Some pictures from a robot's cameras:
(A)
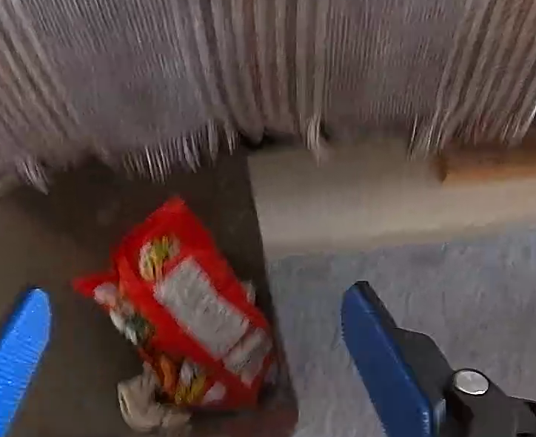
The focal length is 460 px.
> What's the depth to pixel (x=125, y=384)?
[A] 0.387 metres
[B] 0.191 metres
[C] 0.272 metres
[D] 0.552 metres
[A]
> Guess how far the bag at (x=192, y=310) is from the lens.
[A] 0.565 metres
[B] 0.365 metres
[B]
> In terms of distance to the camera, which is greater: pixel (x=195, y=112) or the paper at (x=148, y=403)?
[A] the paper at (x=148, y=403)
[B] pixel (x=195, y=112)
[A]
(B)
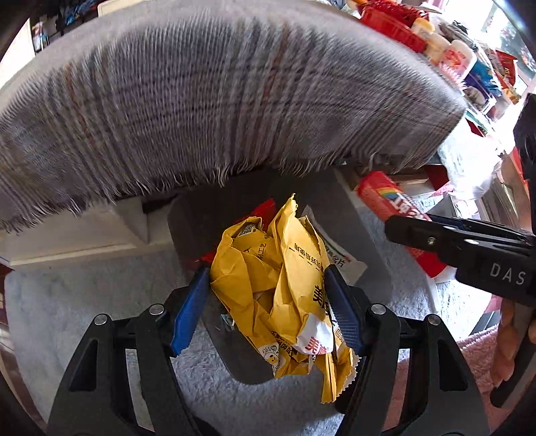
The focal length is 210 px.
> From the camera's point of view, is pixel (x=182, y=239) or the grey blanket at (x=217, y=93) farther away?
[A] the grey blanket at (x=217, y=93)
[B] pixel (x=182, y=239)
[B]
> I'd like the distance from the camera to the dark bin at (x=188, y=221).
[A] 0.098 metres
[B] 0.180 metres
[B]
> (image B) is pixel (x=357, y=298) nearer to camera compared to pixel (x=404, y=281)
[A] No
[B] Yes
[B]
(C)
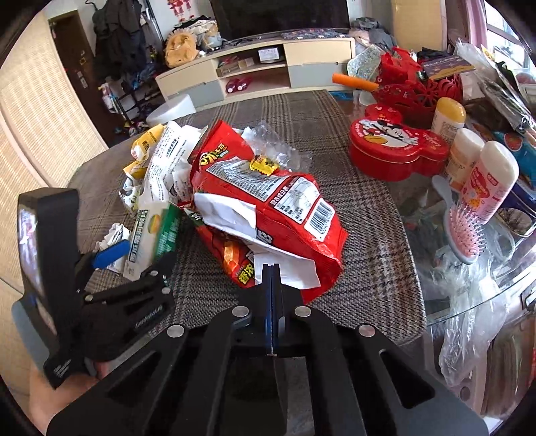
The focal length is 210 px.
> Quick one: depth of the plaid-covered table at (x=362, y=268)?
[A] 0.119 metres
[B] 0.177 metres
[B]
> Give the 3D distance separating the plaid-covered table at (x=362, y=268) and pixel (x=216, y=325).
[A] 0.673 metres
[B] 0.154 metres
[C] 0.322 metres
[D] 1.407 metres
[B]
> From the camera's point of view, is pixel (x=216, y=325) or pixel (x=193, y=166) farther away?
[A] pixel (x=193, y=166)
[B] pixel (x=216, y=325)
[A]
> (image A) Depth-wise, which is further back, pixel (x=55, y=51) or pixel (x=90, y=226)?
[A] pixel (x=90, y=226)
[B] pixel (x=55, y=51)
[A]
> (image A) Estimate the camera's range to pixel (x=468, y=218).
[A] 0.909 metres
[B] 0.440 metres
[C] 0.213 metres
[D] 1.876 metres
[B]
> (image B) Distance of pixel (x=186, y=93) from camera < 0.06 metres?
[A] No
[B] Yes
[A]
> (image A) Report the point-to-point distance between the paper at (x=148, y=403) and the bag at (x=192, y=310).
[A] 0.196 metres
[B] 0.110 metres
[B]
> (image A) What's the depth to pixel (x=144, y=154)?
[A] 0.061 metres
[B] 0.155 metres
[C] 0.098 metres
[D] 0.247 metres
[D]
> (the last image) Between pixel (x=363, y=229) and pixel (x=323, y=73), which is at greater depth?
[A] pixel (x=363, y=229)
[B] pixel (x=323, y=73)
[B]
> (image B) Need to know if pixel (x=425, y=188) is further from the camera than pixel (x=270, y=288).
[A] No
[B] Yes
[B]
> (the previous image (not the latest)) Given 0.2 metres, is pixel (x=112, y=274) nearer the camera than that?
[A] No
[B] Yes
[A]
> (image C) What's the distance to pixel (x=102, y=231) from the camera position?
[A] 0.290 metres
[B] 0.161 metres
[A]
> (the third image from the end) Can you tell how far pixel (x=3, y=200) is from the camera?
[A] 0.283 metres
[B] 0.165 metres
[A]
